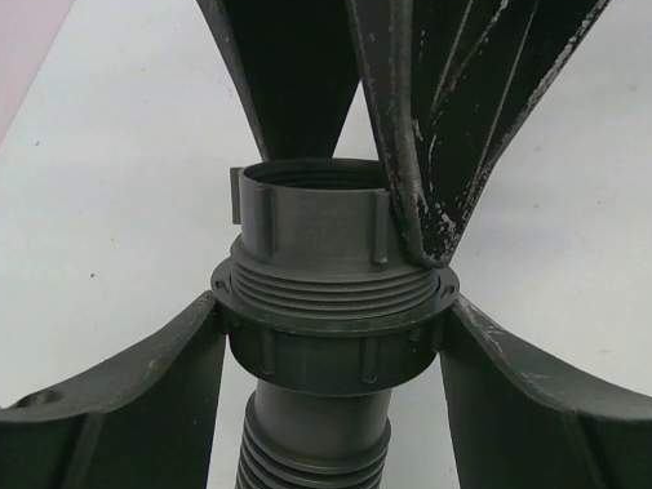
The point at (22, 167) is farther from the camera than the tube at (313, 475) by 369 millimeters.
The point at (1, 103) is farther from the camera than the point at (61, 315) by 154 millimeters.
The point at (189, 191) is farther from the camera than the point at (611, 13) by 84 millimeters.
